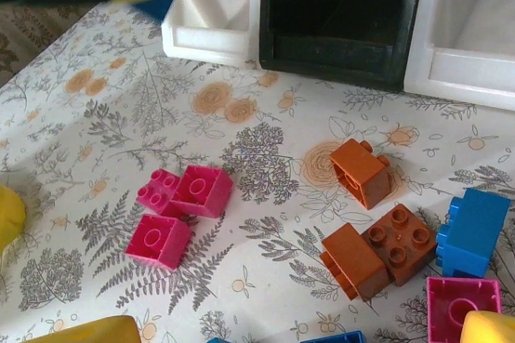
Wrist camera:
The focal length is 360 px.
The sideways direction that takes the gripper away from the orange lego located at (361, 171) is left.
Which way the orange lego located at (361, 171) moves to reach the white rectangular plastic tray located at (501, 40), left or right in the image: right.
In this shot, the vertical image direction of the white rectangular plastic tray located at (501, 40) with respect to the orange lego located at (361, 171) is up.
